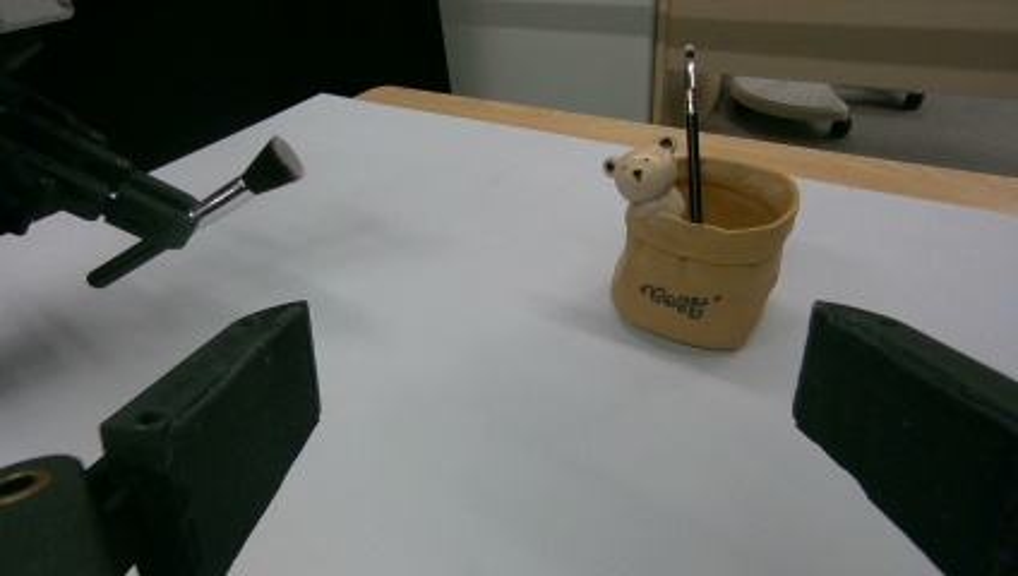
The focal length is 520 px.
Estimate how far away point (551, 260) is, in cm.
34.6
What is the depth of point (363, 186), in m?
0.462
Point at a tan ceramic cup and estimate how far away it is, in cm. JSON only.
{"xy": [695, 279], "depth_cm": 24.3}
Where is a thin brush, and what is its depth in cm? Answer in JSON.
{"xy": [695, 186], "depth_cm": 26.6}
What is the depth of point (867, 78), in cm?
120.5
